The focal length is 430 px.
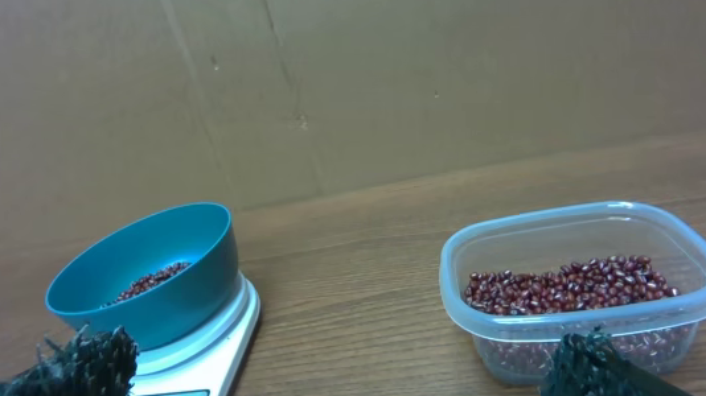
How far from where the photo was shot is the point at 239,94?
617 mm

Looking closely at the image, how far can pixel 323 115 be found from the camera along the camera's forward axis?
613mm

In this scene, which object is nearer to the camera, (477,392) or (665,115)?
(477,392)

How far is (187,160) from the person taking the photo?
0.68 metres

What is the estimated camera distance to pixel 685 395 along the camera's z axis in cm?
6.7

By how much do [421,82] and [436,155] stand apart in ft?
0.34

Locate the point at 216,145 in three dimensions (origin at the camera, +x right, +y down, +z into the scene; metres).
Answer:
(-0.210, -0.080, 0.656)

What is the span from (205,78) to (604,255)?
541 mm

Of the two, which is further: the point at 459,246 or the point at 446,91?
the point at 446,91

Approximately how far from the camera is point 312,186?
0.66 metres

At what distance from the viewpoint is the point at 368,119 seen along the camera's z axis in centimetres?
60.7

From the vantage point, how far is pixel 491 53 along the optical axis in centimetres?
54.8

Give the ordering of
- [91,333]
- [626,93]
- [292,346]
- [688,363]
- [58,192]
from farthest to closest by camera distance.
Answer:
1. [58,192]
2. [626,93]
3. [292,346]
4. [91,333]
5. [688,363]

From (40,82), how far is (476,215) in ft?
2.22

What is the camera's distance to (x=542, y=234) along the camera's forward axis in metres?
0.34

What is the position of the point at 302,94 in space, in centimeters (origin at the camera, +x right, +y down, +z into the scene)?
(-7.2, -14.7, 60.5)

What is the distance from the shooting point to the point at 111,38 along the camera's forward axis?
609mm

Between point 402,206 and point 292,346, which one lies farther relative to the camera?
point 402,206

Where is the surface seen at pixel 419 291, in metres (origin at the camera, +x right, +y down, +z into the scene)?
(0.062, 0.087, 0.401)

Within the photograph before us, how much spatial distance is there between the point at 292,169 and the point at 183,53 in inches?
8.93

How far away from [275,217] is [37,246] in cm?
51.0

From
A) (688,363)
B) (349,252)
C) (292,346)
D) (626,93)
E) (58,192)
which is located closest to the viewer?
(688,363)

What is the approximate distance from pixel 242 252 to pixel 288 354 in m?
0.22
